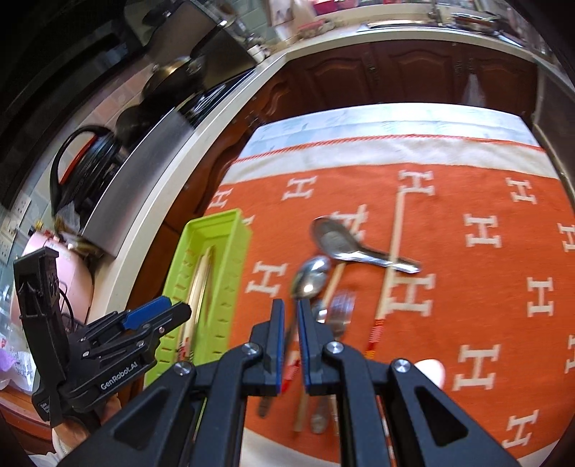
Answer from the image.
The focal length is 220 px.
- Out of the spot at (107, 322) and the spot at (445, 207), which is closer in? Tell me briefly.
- The spot at (107, 322) is in front.
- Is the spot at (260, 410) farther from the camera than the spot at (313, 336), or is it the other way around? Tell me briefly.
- The spot at (260, 410), it's more distant.
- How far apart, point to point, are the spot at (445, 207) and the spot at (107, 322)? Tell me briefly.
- Around 0.391 metres.
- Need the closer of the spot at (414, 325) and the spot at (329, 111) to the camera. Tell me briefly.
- The spot at (414, 325) is the nearer one.
